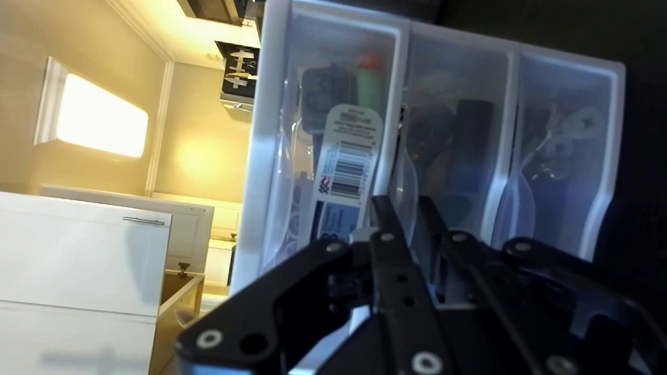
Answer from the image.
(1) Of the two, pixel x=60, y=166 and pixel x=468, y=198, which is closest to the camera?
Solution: pixel x=468, y=198
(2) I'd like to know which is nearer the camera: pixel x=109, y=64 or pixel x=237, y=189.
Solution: pixel x=109, y=64
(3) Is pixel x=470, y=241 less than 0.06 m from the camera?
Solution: no
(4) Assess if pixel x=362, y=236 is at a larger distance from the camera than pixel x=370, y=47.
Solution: no
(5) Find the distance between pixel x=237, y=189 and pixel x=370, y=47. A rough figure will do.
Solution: 3.80 m
